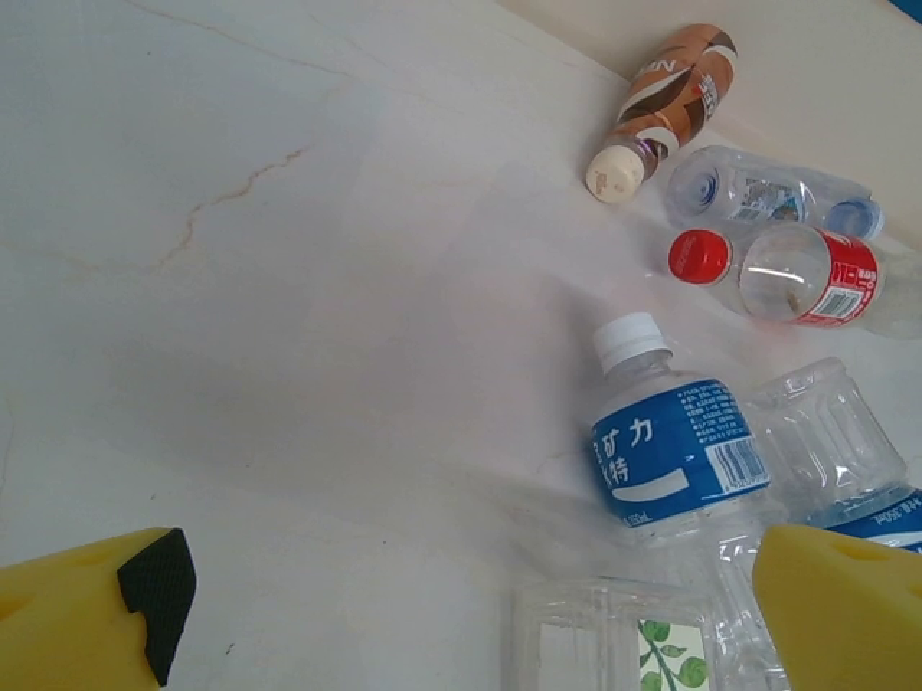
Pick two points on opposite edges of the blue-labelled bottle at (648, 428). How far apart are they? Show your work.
Real size ≈ 6.2 cm
Edge pixels: (592, 447), (734, 400)
Size in pixels = sqrt((734 - 592)^2 + (447 - 400)^2) = 150 px
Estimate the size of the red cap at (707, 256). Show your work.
Real size ≈ 3.2 cm
Edge pixels: (669, 256), (729, 256)
Size in pixels = 729 - 669 = 60 px
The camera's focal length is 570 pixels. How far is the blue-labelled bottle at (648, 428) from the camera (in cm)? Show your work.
Depth = focal length * real size / size in pixels = 570 * 6.2 / 150 = 23.6 cm
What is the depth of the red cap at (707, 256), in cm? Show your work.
Depth = focal length * real size / size in pixels = 570 * 3.2 / 60 = 30.4 cm
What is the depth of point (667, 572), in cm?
25.7
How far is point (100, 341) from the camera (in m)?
0.203
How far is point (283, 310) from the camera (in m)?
0.238
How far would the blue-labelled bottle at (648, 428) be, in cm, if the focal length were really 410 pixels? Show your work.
Depth = focal length * real size / size in pixels = 410 * 6.2 / 150 = 16.9 cm
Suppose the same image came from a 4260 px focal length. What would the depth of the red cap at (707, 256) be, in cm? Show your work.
Depth = focal length * real size / size in pixels = 4260 * 3.2 / 60 = 227.2 cm
